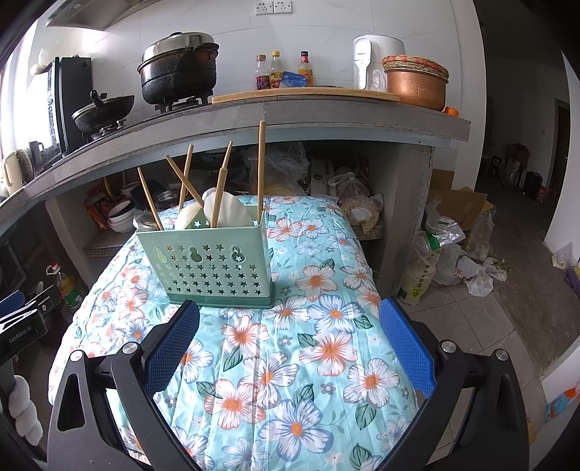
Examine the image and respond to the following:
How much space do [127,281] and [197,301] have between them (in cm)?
16.5

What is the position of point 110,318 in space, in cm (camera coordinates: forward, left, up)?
(28.0, 31.0, -13.8)

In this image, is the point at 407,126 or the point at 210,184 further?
the point at 210,184

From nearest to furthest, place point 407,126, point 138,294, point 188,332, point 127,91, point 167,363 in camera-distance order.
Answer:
point 167,363
point 188,332
point 138,294
point 407,126
point 127,91

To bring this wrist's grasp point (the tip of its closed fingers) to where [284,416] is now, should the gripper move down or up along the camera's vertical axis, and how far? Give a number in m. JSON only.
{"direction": "down", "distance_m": 0.154}

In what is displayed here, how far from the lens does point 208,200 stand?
243 mm

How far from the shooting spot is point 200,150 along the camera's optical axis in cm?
52.2

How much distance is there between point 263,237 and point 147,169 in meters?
1.160

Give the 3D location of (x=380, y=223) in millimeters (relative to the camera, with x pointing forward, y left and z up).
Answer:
(728, -321, 57)

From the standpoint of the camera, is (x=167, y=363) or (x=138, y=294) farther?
(x=138, y=294)

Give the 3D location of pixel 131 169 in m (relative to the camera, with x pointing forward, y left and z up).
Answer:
(1.009, 0.900, 0.403)

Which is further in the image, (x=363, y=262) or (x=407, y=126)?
(x=407, y=126)

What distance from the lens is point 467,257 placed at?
823mm

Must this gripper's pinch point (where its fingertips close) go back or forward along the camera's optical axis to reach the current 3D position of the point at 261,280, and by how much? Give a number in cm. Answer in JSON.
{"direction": "forward", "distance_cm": 16.7}

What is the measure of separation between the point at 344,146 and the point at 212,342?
95.5 cm

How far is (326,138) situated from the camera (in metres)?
0.523

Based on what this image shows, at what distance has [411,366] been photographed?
68mm

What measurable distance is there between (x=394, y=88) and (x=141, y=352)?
731mm

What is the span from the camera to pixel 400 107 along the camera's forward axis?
431 millimetres

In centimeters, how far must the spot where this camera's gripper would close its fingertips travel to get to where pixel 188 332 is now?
6.1

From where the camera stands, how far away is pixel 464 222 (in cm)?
90.6

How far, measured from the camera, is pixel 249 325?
0.292 metres

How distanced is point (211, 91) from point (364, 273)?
0.752m

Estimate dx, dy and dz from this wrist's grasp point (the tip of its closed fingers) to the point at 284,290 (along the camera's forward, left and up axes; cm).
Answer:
(21.6, 0.5, -4.4)

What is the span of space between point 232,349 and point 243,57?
1.094m

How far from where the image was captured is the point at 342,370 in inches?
8.98

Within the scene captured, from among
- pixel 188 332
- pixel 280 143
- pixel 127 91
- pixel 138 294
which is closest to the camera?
pixel 188 332
